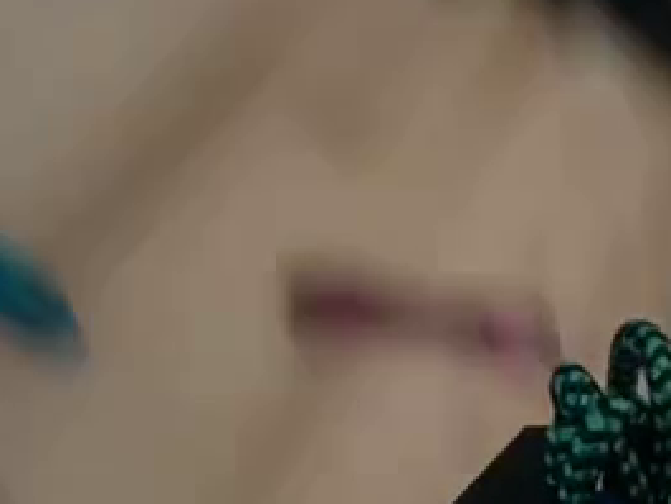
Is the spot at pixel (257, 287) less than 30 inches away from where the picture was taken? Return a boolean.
True
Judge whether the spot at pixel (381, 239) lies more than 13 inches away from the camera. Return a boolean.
True
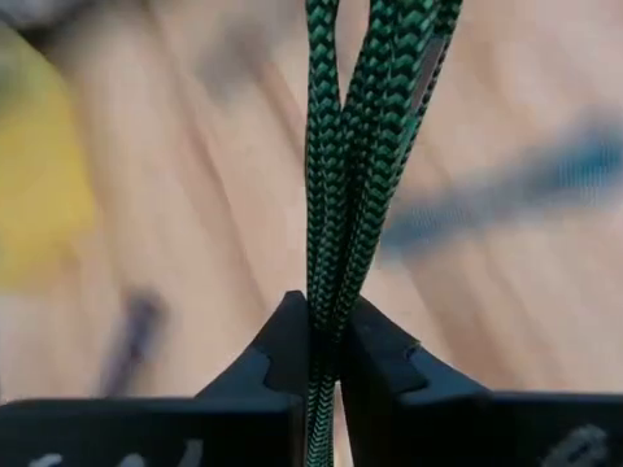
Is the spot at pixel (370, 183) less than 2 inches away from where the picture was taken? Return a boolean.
False
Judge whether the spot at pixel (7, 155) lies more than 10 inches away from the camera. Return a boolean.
True
